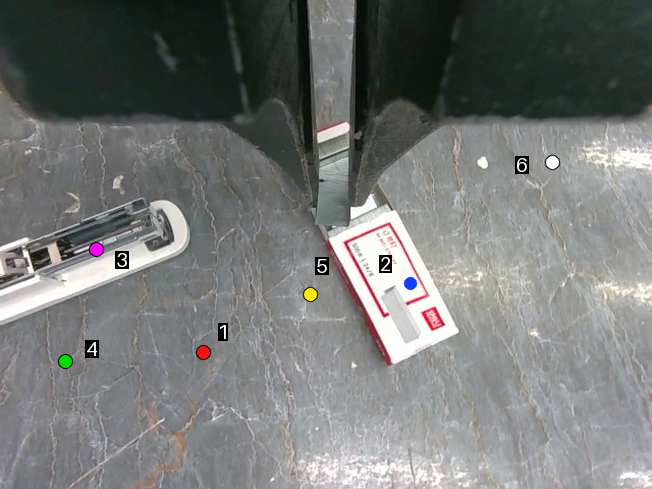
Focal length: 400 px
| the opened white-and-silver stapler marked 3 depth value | 0.179 meters |
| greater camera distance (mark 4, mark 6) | Mark 6 |
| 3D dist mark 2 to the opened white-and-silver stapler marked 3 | 0.145 meters |
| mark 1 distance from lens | 0.192 meters |
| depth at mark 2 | 0.190 meters |
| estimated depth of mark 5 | 0.203 meters |
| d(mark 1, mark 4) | 0.064 meters |
